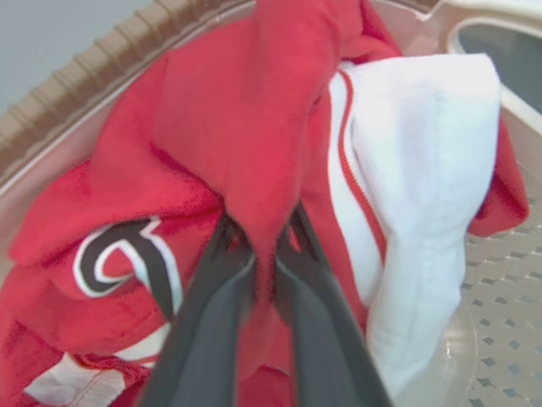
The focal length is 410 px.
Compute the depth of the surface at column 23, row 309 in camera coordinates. 0.107 m.
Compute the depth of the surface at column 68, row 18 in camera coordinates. 0.276 m.
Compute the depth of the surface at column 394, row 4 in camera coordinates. 0.126 m.
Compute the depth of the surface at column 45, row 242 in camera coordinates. 0.101 m.
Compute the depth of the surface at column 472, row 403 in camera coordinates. 0.247 m.
